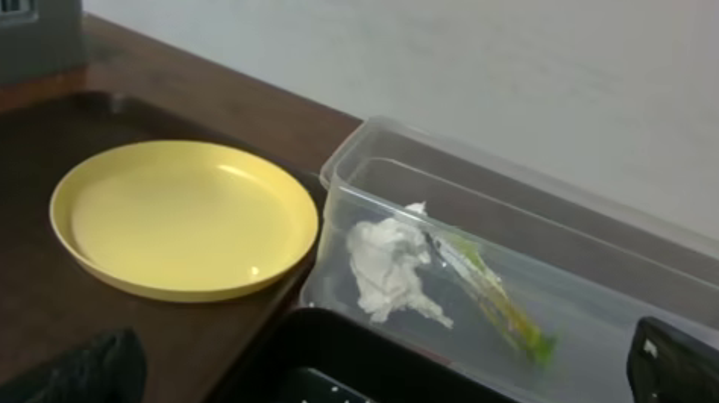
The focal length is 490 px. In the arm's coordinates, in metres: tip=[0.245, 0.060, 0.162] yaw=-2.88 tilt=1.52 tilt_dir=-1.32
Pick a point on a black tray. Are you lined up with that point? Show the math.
Black tray: pixel (322, 353)
Spot straight below the gripper: below the image
Error right in the image ~ 0.004 m
Error up in the image ~ 0.141 m
Image right, in the arm's axes = (cos(yaw), sin(yaw)) = (cos(-2.88), sin(-2.88)) = (-0.966, -0.259)
Image up, in the arm's axes = (-sin(yaw), cos(yaw)) = (0.259, -0.966)
Move = error right * image right + error up * image up = 0.004 * (-0.966, -0.259) + 0.141 * (0.259, -0.966) = (0.033, -0.137) m
Target = tip + move = (0.245, 0.060) + (0.033, -0.137) = (0.278, -0.077) m
Distance to move = sqrt(0.033**2 + (-0.137)**2) = 0.141 m
Lined up (within 0.02 m)? 0.141 >= 0.02, so no
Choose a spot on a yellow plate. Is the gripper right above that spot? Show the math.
Yellow plate: pixel (184, 218)
Spot straight below the gripper: below the image
Error right in the image ~ -0.115 m
Error up in the image ~ 0.248 m
Image right, in the arm's axes = (cos(yaw), sin(yaw)) = (cos(-2.88), sin(-2.88)) = (-0.966, -0.259)
Image up, in the arm's axes = (-sin(yaw), cos(yaw)) = (0.259, -0.966)
Move = error right * image right + error up * image up = -0.115 * (-0.966, -0.259) + 0.248 * (0.259, -0.966) = (0.175, -0.210) m
Target = tip + move = (0.245, 0.060) + (0.175, -0.210) = (0.420, -0.150) m
Distance to move = sqrt(0.175**2 + (-0.210)**2) = 0.273 m
Lined up (within 0.02 m)? 0.273 >= 0.02, so no
